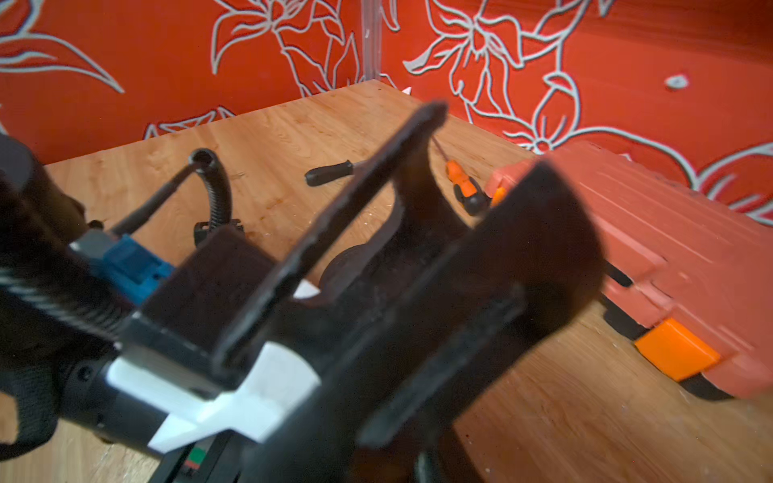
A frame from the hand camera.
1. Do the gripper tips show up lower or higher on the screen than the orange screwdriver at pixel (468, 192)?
The gripper tips are lower in the photo.
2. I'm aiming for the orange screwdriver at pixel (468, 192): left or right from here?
My answer: right.
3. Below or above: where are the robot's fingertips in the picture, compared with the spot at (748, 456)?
The robot's fingertips appear above the spot at (748, 456) in the picture.
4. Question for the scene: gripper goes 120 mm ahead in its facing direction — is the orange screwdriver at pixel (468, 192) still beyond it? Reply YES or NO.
YES
